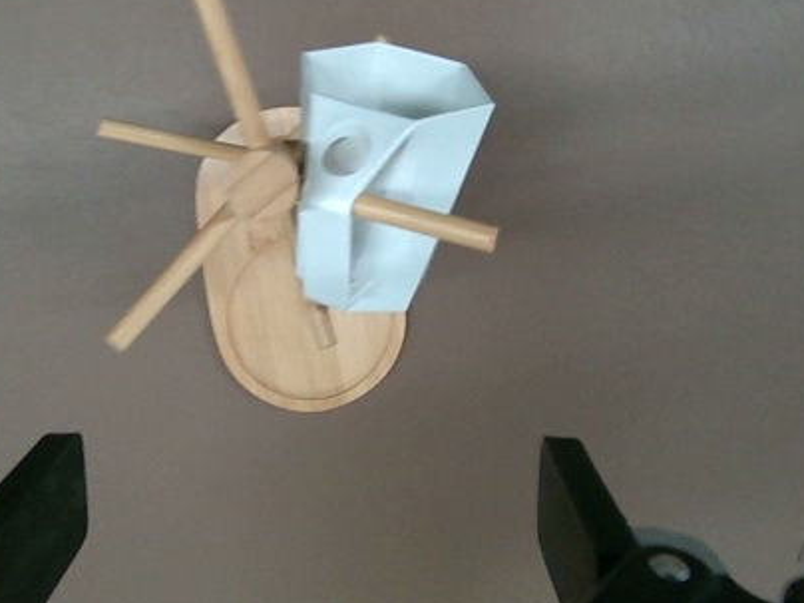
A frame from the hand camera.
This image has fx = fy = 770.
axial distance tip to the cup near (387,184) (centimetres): 13.9
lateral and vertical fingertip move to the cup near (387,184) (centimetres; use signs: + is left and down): -2.0, -5.3
